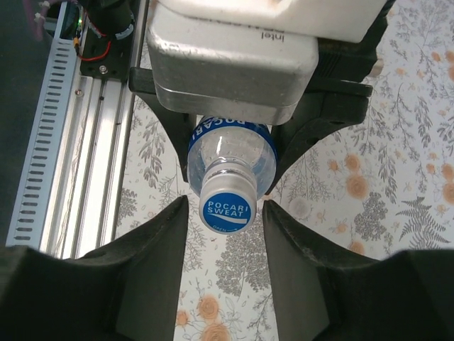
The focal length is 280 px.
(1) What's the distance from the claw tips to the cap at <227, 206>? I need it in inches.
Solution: It's 0.4 in.
